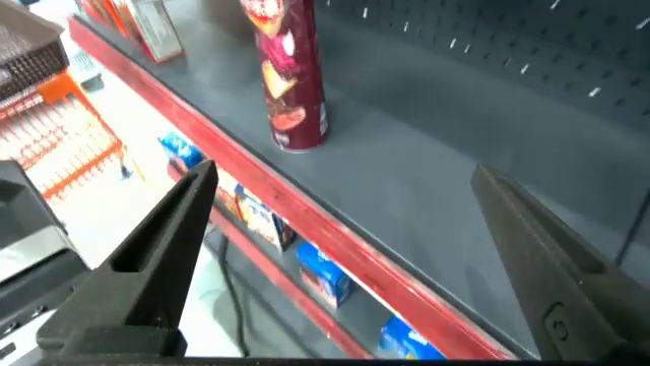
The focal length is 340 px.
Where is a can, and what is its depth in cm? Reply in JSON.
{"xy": [282, 19], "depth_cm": 24.8}
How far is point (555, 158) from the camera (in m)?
0.341
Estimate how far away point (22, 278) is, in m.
0.386
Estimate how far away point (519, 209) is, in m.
0.097
